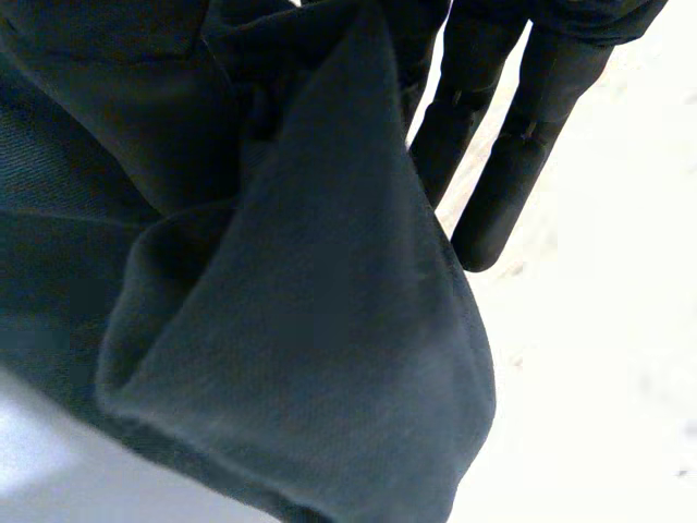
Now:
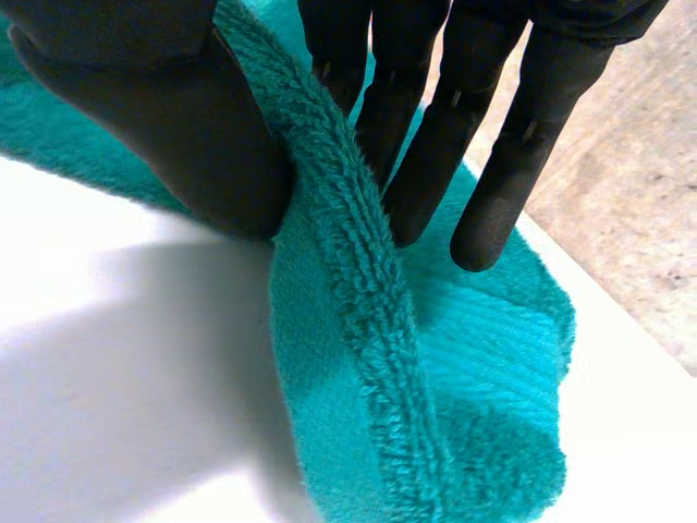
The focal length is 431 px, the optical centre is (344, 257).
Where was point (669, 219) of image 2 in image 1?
[507, 298]
